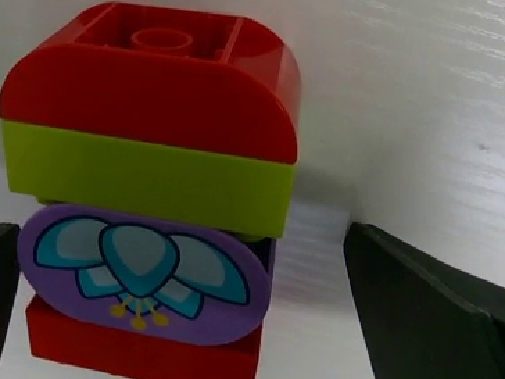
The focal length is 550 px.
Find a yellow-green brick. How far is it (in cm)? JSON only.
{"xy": [225, 192], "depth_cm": 11.4}
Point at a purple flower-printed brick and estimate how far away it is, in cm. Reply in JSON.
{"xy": [157, 278], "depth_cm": 13.1}
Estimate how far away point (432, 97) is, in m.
0.129
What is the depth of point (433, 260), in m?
0.110
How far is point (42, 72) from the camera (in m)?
0.109
